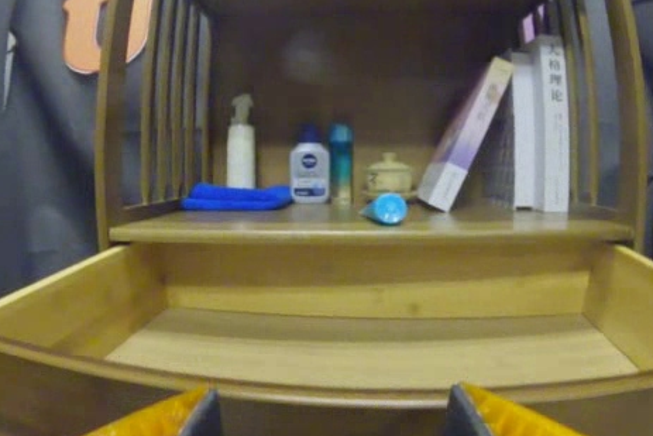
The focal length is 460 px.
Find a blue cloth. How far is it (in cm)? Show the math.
Pixel: (234, 196)
Edges: (185, 198), (292, 198)
Apparent size = 292 - 185 = 107 px
Actual size: about 14.6 cm
Depth = focal length * actual size / apparent size = 460 * 14.6 / 107 = 62.8 cm
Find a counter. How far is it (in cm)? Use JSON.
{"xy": [502, 227], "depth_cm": 41.5}
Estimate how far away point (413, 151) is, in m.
0.715
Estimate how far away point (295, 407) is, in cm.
14.5
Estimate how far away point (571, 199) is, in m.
0.538
